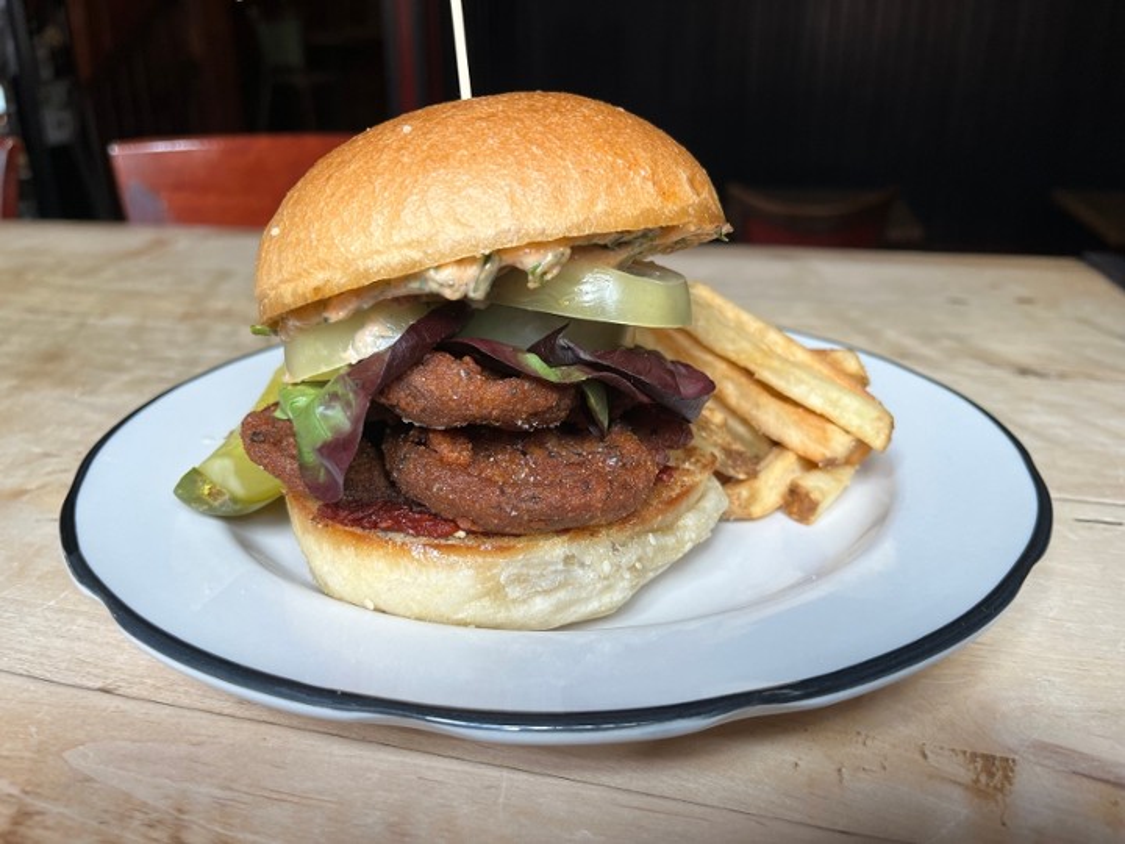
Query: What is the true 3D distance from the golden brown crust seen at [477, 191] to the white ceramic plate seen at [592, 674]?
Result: 11.9 cm
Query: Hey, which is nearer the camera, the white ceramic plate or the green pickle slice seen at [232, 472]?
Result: The white ceramic plate
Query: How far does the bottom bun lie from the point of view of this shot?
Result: 36.6 cm
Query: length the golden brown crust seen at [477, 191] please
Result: 10.8 cm
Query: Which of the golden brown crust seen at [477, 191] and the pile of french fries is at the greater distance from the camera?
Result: The pile of french fries
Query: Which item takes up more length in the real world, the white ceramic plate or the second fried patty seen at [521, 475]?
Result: The white ceramic plate
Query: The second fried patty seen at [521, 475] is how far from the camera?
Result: 36.7 cm
